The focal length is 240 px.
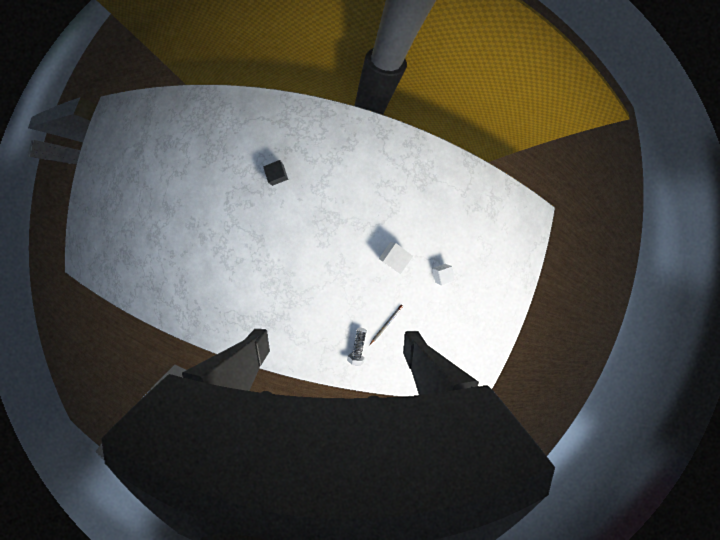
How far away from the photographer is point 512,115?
490mm

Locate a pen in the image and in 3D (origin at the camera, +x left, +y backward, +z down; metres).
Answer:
[386, 324], at (-0.053, -0.460, 0.108)

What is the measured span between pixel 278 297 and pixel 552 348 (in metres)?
2.65

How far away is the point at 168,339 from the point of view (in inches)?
52.43

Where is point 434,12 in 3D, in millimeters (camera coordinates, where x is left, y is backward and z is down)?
(-148, -251, -510)

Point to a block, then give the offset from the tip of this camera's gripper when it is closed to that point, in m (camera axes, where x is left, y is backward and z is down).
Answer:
(275, 172), offset (0.128, -0.217, -0.214)

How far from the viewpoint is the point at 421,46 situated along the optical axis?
1.212 ft

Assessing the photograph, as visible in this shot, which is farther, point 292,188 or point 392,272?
point 392,272

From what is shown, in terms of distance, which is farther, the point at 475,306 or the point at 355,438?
the point at 475,306

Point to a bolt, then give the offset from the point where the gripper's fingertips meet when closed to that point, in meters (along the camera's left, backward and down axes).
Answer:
[358, 348], offset (-0.013, -0.298, 0.105)

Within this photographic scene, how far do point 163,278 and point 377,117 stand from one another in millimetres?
561

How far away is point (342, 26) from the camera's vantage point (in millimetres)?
351

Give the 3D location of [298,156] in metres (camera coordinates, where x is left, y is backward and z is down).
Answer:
(0.113, -0.393, -0.209)

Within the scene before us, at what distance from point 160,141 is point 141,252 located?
0.26 meters

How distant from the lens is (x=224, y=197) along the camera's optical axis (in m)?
0.39

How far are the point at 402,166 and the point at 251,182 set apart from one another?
0.940 feet

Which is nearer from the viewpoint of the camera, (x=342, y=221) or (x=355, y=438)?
(x=355, y=438)

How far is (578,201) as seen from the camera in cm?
154.9

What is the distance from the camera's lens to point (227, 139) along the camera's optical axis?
367 millimetres

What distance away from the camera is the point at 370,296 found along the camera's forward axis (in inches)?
17.86
